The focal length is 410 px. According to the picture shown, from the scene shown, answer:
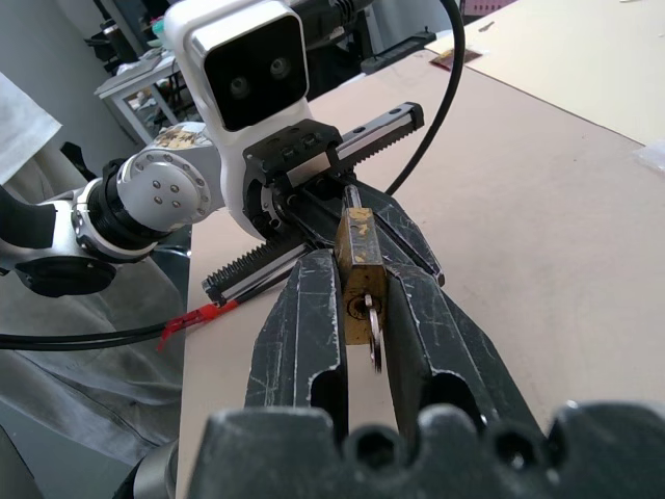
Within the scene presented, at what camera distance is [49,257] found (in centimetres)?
27.1

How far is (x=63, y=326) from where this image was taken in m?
0.60

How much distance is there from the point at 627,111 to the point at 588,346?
0.796 ft

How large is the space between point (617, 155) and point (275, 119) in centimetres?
27.7

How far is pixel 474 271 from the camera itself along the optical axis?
27.6 centimetres

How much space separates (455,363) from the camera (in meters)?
0.06

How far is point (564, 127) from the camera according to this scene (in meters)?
0.36

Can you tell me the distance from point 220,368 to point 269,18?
0.771ft

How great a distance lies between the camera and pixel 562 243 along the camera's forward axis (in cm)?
26.7

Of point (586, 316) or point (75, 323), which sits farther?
point (75, 323)

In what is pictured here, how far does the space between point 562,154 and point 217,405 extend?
0.33 m

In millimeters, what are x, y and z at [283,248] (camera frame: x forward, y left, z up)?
(171, 18, -1)

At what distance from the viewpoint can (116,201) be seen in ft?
0.89

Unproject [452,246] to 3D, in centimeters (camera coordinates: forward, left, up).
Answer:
(30.1, -9.2, 0.0)

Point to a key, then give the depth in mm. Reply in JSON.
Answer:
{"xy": [373, 337], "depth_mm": 84}

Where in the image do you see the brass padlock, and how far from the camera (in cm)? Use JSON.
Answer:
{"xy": [358, 272], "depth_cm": 8.5}

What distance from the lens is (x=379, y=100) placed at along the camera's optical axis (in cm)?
55.1

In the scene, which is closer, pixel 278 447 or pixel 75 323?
pixel 278 447

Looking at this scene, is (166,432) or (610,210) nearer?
(610,210)
